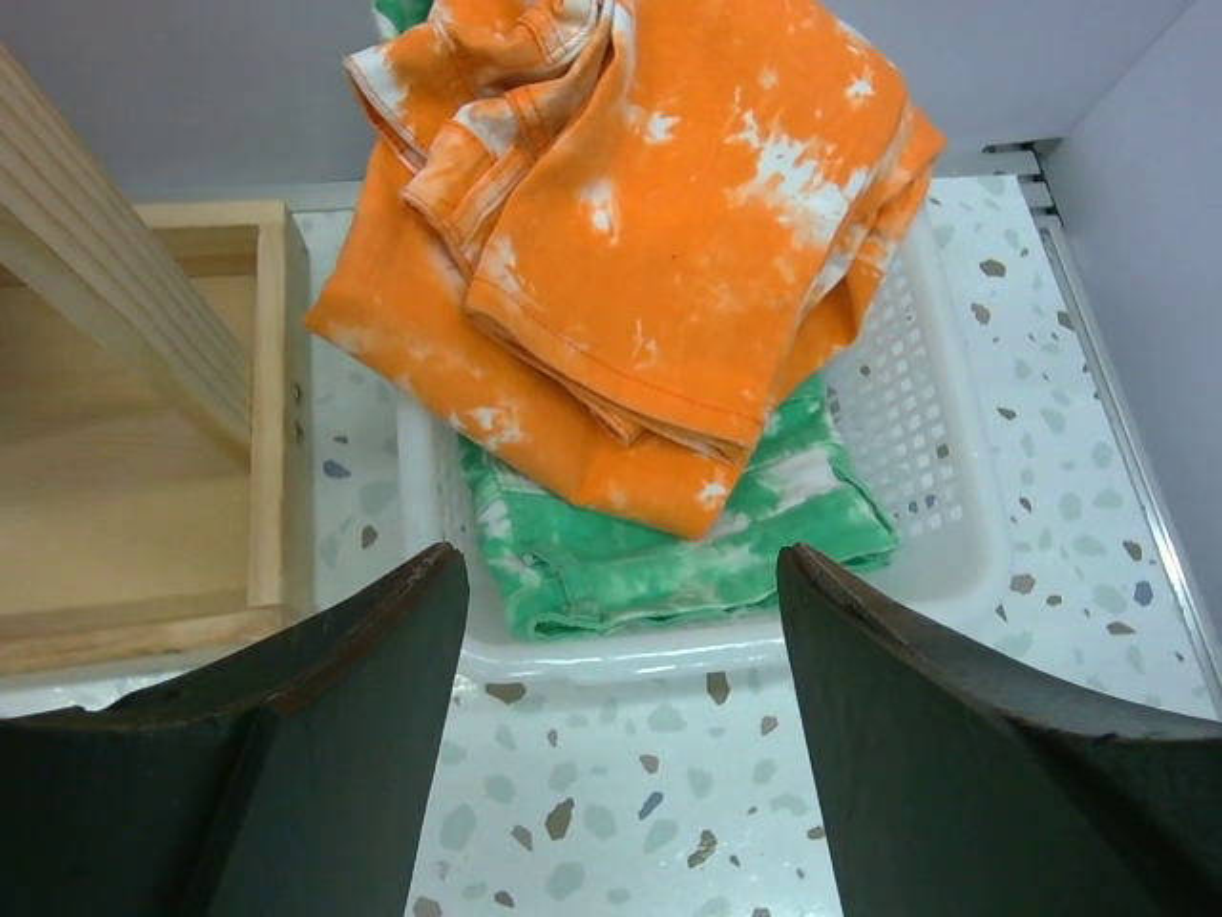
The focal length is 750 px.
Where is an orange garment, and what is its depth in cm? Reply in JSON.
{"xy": [634, 211], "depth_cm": 34.5}
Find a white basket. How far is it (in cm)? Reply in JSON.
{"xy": [902, 400], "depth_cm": 39.1}
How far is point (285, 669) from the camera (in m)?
0.08
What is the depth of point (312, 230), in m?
0.47
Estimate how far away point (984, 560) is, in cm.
33.4
